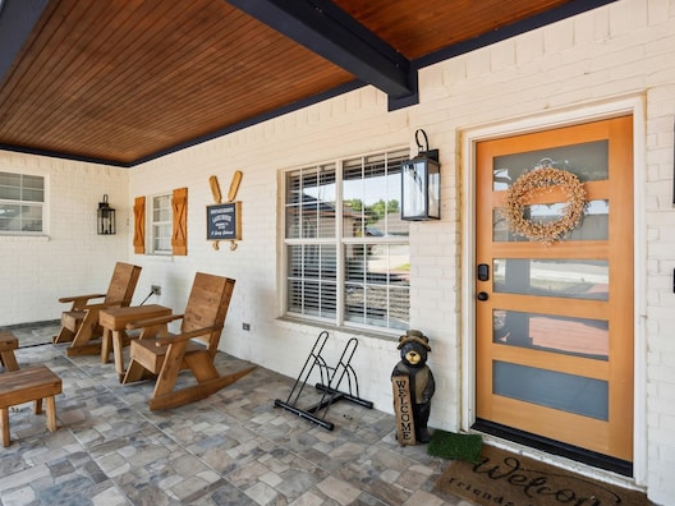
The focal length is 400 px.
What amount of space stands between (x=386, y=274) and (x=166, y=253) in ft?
13.5

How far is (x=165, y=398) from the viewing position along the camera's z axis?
3.33 metres

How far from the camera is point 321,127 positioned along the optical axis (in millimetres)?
3814

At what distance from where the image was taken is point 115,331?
4.09 metres

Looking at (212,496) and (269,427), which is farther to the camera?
(269,427)

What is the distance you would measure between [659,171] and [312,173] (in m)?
2.78

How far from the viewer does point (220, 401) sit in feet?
11.5

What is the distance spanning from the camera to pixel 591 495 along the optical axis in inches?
90.2

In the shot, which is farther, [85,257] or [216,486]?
[85,257]

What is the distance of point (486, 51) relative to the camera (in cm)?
277

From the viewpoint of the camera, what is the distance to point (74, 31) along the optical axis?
8.87 ft

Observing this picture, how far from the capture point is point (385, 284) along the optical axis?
352 centimetres

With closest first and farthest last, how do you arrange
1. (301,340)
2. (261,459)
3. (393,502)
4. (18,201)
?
(393,502) < (261,459) < (301,340) < (18,201)

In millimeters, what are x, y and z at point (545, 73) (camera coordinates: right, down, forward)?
(1320, -1145, 2573)

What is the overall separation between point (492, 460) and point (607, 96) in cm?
235

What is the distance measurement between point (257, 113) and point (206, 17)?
1836 millimetres

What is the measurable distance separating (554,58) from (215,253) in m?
4.06

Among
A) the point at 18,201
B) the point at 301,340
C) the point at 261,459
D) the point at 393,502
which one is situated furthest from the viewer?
the point at 18,201

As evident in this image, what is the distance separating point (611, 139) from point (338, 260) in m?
2.28

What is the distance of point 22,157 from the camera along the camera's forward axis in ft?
19.2

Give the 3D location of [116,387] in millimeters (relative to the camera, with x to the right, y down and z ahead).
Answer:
(-2100, 1282, 3749)

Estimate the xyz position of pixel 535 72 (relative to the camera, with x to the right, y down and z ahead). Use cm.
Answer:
(127, -117, 261)

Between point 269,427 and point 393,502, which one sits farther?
point 269,427
